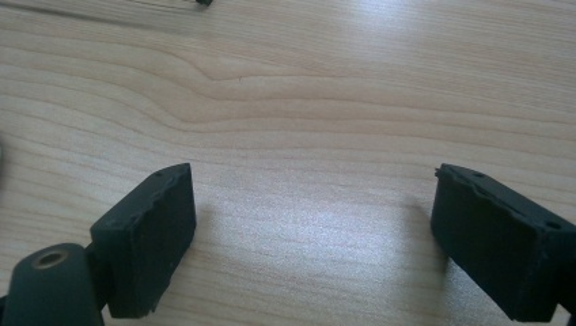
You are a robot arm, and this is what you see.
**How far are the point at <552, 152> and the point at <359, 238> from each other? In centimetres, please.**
8.8 cm

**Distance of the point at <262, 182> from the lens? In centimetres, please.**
11.1 cm

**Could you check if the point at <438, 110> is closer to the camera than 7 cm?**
No

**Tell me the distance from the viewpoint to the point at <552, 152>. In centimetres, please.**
11.7 cm

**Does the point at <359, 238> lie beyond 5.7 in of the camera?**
No

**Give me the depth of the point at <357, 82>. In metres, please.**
0.134 m

